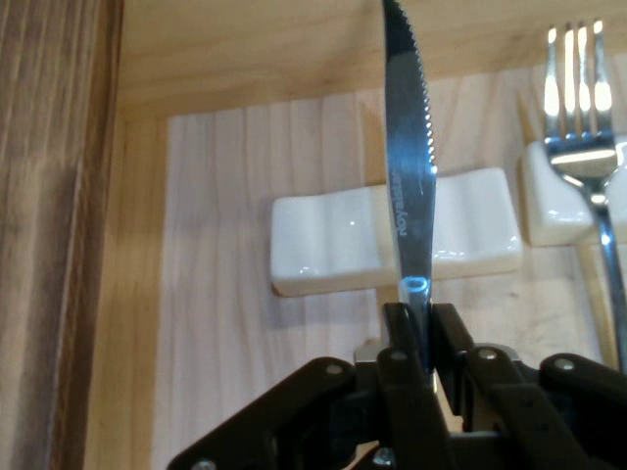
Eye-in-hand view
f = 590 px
<question>How far away does the silver knife near (407, 166) sit from the point where this was shot? Round it. Spell it out.</question>
<answer>eighteen centimetres</answer>
<question>Based on this photo, what's the distance between the fork near (580, 109) and point (502, 171)? Round it. Spell it out.</question>
<answer>four centimetres</answer>
<question>Which has more distance from the camera: point (290, 252) or point (453, 336)?</question>
<answer>point (290, 252)</answer>
<question>Find the depth of the fork near (580, 109). Round it. Spell it out.</question>
<answer>twenty-five centimetres</answer>
